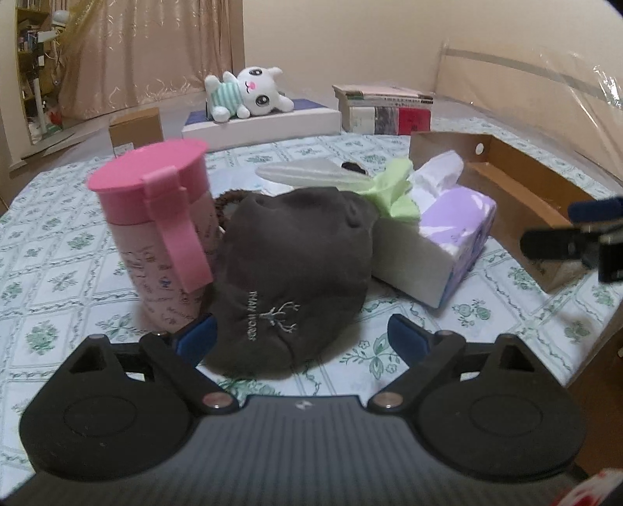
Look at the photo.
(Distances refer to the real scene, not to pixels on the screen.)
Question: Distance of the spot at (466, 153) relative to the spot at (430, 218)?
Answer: ~38.3cm

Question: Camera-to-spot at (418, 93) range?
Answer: ~62.1cm

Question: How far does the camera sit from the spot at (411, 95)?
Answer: ~60.6cm

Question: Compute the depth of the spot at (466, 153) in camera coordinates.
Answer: ~47.9cm

